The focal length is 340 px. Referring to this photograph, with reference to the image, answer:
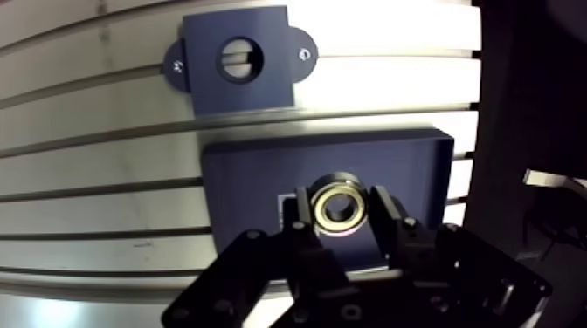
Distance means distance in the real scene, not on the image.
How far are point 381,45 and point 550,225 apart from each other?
211.1 cm

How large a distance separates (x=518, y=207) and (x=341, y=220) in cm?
180.5

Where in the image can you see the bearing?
[319, 209]

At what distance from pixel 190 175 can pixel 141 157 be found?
0.153ft

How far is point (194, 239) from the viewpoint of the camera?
0.31 metres

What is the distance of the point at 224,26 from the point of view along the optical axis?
0.715 feet

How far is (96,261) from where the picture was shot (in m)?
0.31

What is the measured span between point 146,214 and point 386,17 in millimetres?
274

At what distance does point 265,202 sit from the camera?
29.2cm

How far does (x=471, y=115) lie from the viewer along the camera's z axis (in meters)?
0.28

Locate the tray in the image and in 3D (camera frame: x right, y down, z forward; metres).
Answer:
(244, 183), at (-0.031, 0.014, 0.284)

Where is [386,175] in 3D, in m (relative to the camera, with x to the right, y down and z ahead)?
(0.095, 0.008, 0.292)

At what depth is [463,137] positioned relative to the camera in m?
0.29

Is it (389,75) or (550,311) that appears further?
(550,311)

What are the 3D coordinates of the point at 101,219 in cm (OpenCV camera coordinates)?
(-17.5, 5.1, 29.2)

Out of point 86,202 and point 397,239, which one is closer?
point 397,239

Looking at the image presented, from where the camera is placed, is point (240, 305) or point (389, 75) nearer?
point (240, 305)

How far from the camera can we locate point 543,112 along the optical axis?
125.6cm

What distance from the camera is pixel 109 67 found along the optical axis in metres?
0.24
